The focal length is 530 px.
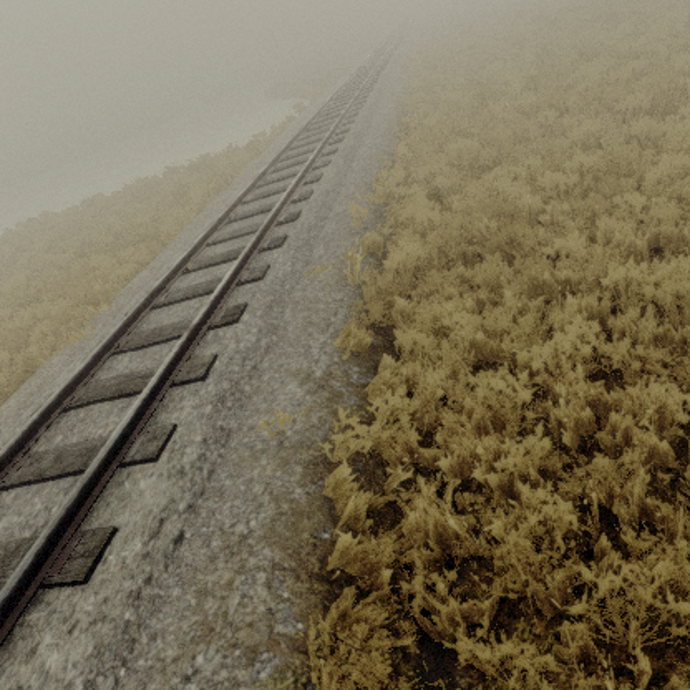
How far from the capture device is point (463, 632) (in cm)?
322

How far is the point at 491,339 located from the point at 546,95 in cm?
864

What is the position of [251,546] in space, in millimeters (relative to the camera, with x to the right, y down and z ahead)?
(-686, 1496, 4054)

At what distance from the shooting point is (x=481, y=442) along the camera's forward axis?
4474 mm

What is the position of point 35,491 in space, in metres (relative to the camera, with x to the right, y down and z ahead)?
(-3.04, 1.44, 5.48)

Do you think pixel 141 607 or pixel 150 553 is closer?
pixel 141 607

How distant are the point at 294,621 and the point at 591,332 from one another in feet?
11.6

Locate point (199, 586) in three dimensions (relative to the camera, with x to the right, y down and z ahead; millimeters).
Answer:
(-1028, 1723, 3925)

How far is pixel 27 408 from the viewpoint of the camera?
7.61 metres

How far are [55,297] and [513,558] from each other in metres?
12.7

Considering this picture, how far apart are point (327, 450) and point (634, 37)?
15976 mm

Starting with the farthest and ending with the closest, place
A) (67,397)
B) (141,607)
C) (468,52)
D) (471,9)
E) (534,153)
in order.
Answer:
(471,9) → (468,52) → (534,153) → (67,397) → (141,607)

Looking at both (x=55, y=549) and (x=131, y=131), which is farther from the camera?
(x=131, y=131)

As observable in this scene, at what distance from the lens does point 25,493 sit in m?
5.51

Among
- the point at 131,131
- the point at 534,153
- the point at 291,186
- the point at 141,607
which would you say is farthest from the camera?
the point at 131,131

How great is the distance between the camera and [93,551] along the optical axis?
433 centimetres

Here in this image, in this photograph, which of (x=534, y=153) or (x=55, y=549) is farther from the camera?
(x=534, y=153)

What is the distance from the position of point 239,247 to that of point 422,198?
3.40m

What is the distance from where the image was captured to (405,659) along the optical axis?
3.50m

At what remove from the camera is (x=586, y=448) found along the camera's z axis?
429 centimetres

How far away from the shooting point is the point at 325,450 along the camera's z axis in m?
4.53
